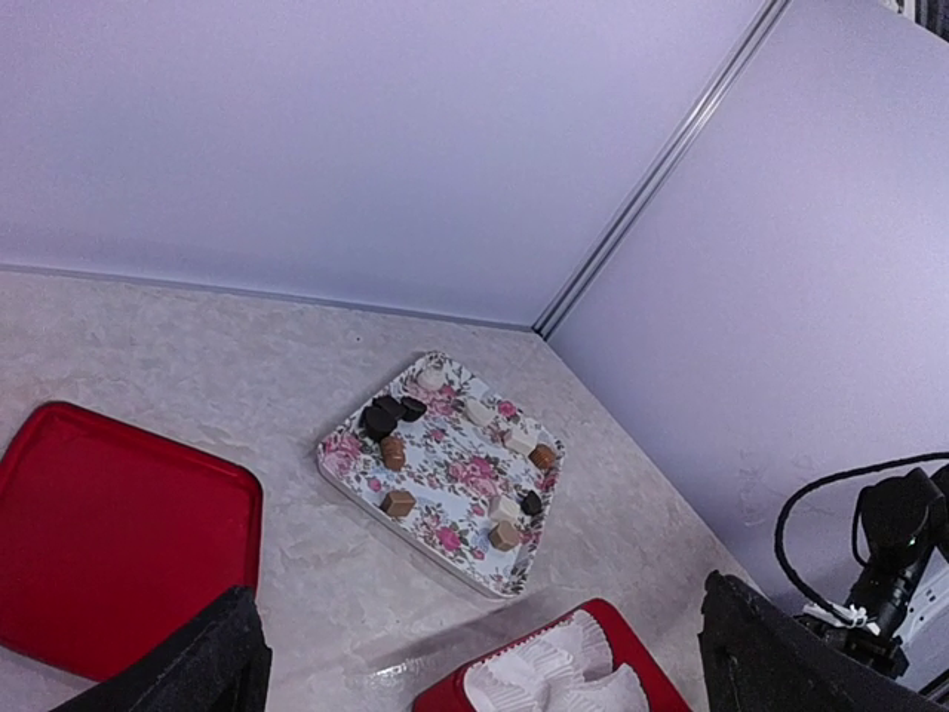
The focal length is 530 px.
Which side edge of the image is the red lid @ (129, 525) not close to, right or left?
right

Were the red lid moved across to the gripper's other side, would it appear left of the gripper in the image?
no

